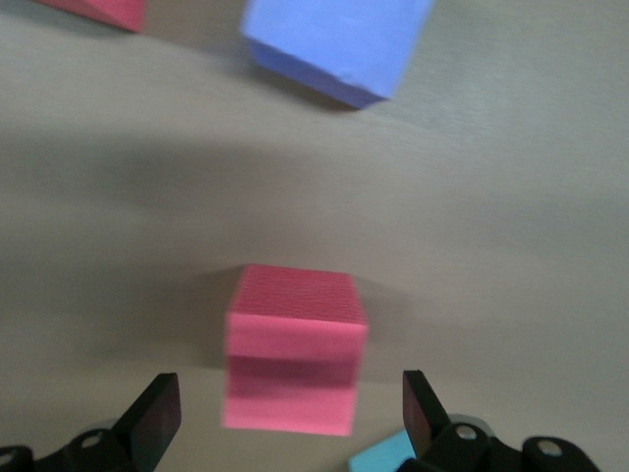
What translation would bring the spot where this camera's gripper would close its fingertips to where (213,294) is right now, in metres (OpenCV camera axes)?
(-0.048, -0.027, 0.053)

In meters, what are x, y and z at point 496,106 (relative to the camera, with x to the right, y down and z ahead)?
(0.093, -0.068, 0.196)

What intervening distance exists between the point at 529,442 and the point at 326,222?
13.6cm

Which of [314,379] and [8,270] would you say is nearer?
[314,379]

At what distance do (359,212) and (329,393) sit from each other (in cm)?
9.4

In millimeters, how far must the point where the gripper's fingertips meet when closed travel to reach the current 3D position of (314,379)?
10

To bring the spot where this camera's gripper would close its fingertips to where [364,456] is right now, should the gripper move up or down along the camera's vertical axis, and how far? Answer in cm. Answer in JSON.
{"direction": "down", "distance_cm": 8.4}

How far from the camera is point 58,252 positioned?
20.7cm

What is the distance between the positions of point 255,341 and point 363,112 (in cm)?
12.3

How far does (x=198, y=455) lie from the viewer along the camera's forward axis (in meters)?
0.246

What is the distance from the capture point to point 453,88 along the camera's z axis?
0.633 ft

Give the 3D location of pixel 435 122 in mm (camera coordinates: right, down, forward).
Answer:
(62, -60, 197)

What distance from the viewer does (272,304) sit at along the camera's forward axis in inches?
6.73

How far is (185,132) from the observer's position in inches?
7.61

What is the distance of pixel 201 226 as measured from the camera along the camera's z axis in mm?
207

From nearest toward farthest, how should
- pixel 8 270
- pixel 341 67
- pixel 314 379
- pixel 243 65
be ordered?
pixel 341 67 < pixel 314 379 < pixel 243 65 < pixel 8 270

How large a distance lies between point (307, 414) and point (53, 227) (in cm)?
16.5

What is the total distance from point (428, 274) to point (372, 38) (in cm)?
13.4

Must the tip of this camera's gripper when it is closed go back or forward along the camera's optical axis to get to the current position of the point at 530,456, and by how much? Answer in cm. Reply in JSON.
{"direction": "back", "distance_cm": 7.0}

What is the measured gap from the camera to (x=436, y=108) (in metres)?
0.195

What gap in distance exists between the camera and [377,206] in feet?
0.681

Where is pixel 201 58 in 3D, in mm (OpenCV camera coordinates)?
(-56, -87, 185)

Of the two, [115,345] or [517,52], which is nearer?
[517,52]

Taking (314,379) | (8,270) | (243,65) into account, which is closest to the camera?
(314,379)

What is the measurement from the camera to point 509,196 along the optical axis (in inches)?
8.22

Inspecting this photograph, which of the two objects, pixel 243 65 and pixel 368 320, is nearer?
pixel 243 65

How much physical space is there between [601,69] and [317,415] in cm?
22.2
